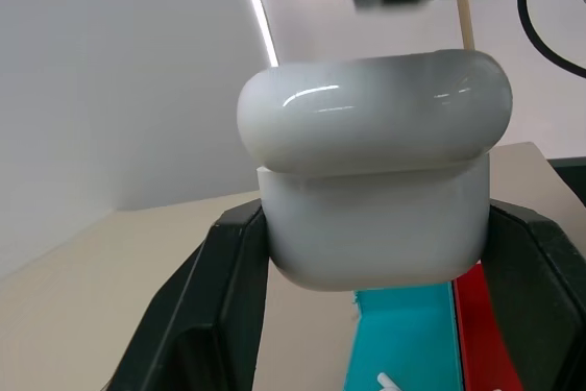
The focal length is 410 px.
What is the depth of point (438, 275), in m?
0.09
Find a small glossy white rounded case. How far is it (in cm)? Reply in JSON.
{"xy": [369, 148], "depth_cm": 7.1}
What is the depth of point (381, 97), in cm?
6.9
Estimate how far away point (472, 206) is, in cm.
8.4
